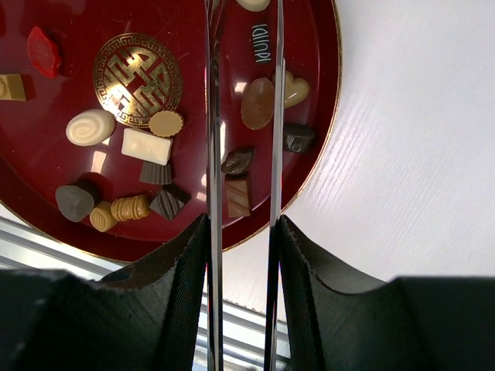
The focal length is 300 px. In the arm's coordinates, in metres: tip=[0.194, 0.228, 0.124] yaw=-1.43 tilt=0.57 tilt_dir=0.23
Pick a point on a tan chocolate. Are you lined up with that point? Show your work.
Tan chocolate: at (131, 208)
Spot straight below the gripper: (252, 168)
Gap right in the image ≈ -0.101 m
Gap up in the image ≈ -0.034 m
Image right, in the arm's axes = (cos(yaw), sin(yaw)) = (cos(-1.43), sin(-1.43)) = (0.140, -0.990)
Image up, in the arm's axes = (-sin(yaw), cos(yaw)) = (0.990, 0.140)
Move = gap right × image right + gap up × image up = -0.101 × (0.140, -0.990) + (-0.034) × (0.990, 0.140) = (-0.048, 0.095) m
Target = tip + move = (0.194, 0.228) + (-0.048, 0.095) = (0.146, 0.323) m
Length of the move = √((-0.048)² + 0.095²) = 0.106 m
Lined up (within 0.02 m)? 0.106 ≥ 0.02, so no
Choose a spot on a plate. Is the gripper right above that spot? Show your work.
Plate: at (40, 161)
Spot straight below the gripper: (252, 168)
Gap right in the image ≈ -0.183 m
Gap up in the image ≈ 0.002 m
Image right, in the arm's axes = (cos(yaw), sin(yaw)) = (cos(-1.43), sin(-1.43)) = (0.140, -0.990)
Image up, in the arm's axes = (-sin(yaw), cos(yaw)) = (0.990, 0.140)
Move = gap right × image right + gap up × image up = -0.183 × (0.140, -0.990) + 0.002 × (0.990, 0.140) = (-0.024, 0.181) m
Target = tip + move = (0.194, 0.228) + (-0.024, 0.181) = (0.170, 0.409) m
Length of the move = √((-0.024)² + 0.181²) = 0.183 m
Lined up (within 0.02 m)? 0.183 ≥ 0.02, so no
